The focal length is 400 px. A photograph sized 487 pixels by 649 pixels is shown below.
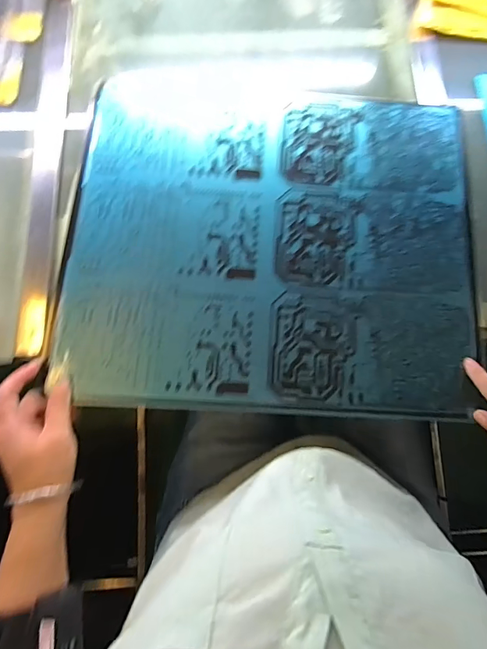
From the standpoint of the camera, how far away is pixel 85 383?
46.0cm

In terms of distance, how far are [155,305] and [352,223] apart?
0.254 m

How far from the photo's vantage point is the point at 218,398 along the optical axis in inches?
18.04

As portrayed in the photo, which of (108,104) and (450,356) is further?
(108,104)

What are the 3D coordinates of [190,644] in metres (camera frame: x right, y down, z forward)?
(-0.025, 0.162, 0.238)

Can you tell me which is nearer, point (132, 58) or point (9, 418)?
point (9, 418)

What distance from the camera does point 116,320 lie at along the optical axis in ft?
1.531

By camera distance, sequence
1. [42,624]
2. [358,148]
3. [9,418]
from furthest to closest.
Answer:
[358,148] > [9,418] > [42,624]

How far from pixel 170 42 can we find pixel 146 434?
787mm

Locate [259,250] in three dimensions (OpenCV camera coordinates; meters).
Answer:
(0.020, -0.090, 0.465)

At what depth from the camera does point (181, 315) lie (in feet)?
1.521

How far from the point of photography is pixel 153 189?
48.0 cm

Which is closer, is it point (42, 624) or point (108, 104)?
point (42, 624)

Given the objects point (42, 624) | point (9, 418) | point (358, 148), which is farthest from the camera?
point (358, 148)

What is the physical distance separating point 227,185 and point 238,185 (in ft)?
0.045

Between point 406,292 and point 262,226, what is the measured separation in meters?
0.189

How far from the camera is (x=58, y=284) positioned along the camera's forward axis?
474 mm

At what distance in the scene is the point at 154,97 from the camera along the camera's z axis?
1.612ft

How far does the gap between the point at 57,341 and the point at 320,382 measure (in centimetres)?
29.6

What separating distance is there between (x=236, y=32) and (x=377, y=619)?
2.057 ft

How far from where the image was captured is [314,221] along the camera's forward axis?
0.466 metres

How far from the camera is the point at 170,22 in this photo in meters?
0.507

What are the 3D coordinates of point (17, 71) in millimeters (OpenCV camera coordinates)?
(-296, -334, 500)
